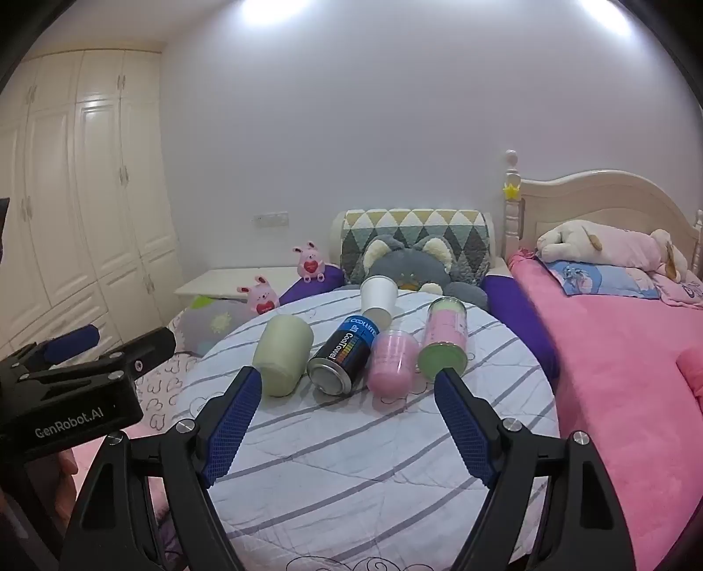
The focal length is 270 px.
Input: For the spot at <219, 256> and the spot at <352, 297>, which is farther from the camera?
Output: spot at <219, 256>
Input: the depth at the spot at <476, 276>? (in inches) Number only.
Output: 40.2
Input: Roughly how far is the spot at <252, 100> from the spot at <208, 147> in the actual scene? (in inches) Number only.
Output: 17.1
